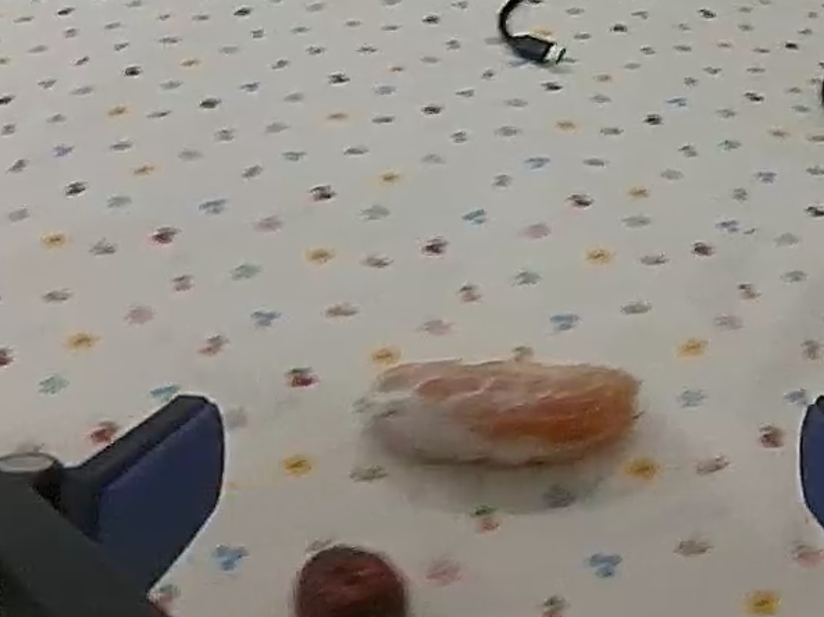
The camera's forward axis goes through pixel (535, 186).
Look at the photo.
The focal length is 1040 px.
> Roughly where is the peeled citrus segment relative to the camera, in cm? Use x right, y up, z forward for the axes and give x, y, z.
[-0.4, -6.0, 25.5]
